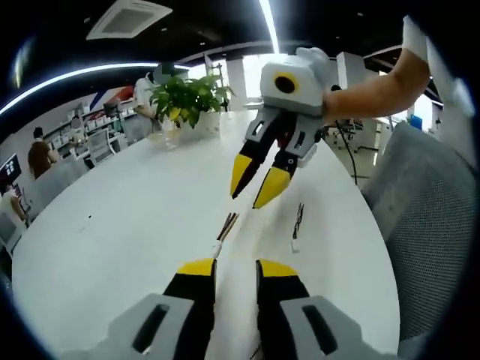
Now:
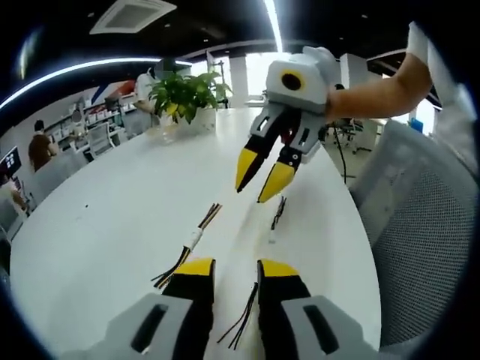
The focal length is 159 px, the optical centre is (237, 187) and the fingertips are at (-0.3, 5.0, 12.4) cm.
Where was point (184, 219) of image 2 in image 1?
[190, 227]
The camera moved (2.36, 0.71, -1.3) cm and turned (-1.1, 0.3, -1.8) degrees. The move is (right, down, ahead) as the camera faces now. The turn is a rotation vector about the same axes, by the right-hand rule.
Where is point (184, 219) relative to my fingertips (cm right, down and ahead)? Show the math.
Same point in image 1: (190, 227)
Lens distortion: too large to triangulate
Depth by eye ≈ 23.5 cm
Right of the camera ≈ -8.4 cm
Down from the camera ≈ 5.1 cm
Offset = (right, down, depth) − fingertips = (-8.4, 5.1, 23.5) − (-0.3, 5.0, 12.4) = (-8.1, 0.1, 11.1) cm
Between the fingers? no
